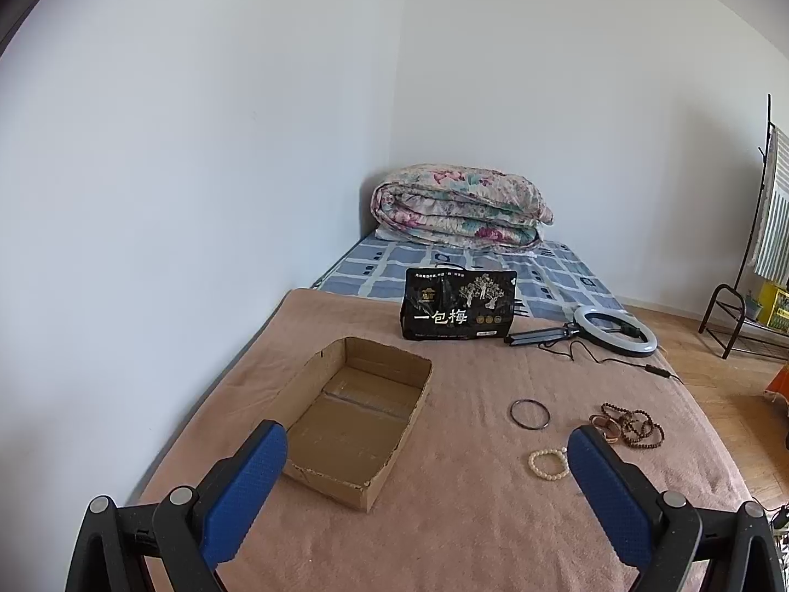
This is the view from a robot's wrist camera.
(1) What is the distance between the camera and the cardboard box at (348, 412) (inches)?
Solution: Close to 19.3 in.
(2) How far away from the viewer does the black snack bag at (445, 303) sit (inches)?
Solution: Looks like 27.0 in.
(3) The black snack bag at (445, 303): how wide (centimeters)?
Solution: Maybe 14.8 cm.
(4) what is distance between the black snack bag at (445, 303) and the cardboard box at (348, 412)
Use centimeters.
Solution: The distance is about 30.7 cm.
